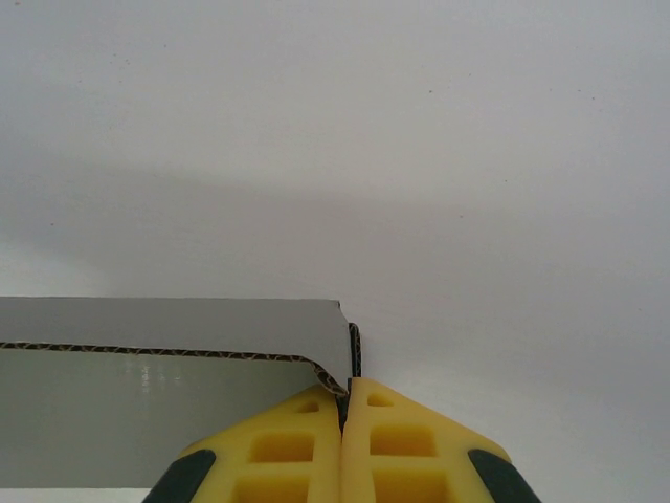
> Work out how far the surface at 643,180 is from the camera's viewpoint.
22.8 cm
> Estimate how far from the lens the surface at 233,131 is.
25.0 cm
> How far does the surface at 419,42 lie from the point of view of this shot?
26.2 cm
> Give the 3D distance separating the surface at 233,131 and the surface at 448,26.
15.5 cm
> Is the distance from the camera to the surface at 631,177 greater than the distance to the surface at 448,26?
no
